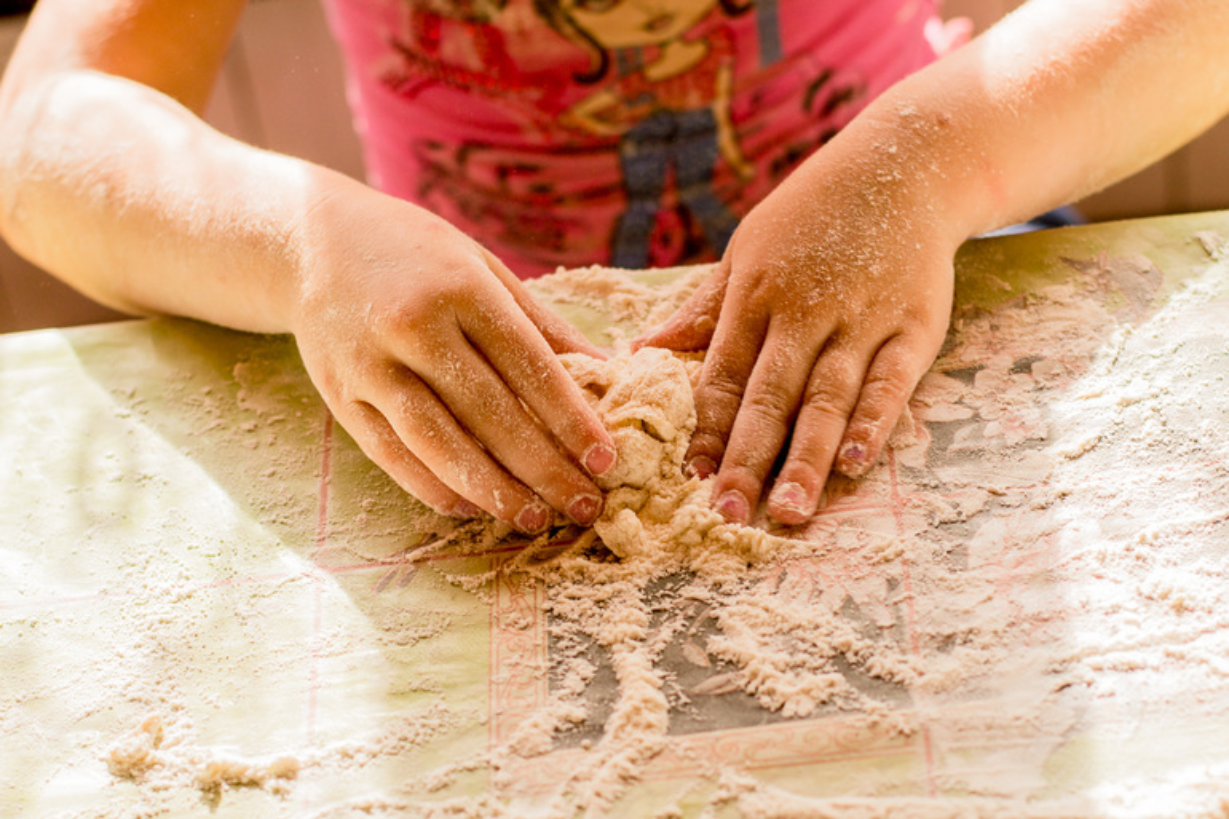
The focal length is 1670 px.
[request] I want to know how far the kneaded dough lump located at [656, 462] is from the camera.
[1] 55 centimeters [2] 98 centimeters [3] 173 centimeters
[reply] 1
